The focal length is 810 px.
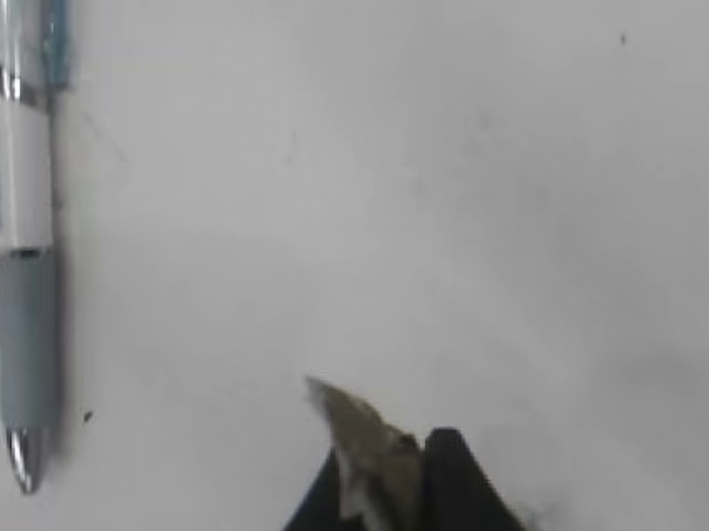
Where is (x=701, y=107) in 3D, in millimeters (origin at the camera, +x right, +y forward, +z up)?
(68, 157, 31)

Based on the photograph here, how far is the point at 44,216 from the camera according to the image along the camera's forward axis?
0.590ft

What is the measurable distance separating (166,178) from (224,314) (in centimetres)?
3.2

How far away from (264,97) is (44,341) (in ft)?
0.235

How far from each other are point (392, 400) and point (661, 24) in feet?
0.307

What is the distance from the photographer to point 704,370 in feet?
0.530

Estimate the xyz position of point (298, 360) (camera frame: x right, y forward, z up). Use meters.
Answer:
(-0.012, 0.178, -0.021)

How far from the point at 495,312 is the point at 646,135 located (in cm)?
4.7

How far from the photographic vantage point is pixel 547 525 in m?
0.171

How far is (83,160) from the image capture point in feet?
0.603

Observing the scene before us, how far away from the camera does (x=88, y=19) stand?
0.592ft

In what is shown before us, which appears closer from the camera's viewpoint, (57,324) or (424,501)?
(424,501)

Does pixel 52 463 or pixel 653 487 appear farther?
pixel 52 463

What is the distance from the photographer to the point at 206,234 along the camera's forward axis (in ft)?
0.590

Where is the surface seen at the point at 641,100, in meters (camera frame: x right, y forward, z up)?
(0.057, 0.159, 0.033)

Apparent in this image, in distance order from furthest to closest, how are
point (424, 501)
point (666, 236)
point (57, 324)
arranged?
point (57, 324)
point (666, 236)
point (424, 501)

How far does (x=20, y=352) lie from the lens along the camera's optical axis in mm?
181

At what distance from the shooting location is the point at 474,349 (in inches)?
6.71

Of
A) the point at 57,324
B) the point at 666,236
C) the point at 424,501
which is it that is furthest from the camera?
the point at 57,324

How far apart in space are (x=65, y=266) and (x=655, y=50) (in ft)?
0.438

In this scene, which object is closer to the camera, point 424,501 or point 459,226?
point 424,501

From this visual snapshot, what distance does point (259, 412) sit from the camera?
181 millimetres

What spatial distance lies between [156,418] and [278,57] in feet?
0.277
